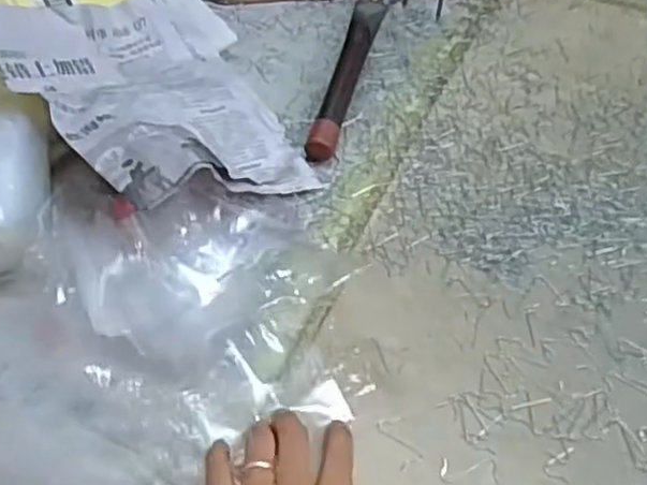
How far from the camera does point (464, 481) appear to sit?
448 mm

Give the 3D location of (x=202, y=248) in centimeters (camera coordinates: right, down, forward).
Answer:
(-9.1, 0.4, 56.1)

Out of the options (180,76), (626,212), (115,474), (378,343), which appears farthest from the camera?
(180,76)

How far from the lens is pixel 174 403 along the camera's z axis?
47.0 cm

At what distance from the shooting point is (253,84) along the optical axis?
2.452 ft

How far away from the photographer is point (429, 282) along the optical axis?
563 millimetres

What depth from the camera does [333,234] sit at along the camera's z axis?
1.959 ft

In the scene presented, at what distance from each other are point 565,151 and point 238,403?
392 millimetres

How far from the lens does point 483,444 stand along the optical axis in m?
0.47

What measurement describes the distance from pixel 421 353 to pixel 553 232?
0.554 feet

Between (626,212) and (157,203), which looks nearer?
(157,203)

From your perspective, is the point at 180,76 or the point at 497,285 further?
the point at 180,76

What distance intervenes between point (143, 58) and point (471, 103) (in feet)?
1.06

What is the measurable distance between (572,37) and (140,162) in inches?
21.20

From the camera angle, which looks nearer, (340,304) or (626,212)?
(340,304)

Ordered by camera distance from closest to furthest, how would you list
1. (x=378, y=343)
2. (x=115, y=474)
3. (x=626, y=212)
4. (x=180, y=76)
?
(x=115, y=474) → (x=378, y=343) → (x=626, y=212) → (x=180, y=76)

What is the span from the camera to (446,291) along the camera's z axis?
0.56 metres

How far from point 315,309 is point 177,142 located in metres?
0.16

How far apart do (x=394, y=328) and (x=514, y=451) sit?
0.391 ft

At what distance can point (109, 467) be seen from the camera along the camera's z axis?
44.4 centimetres

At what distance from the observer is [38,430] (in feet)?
1.50

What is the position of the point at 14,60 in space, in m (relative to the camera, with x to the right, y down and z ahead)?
(-0.263, -0.155, 0.635)

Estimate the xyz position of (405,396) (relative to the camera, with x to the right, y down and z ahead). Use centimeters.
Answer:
(5.4, 10.1, 49.2)
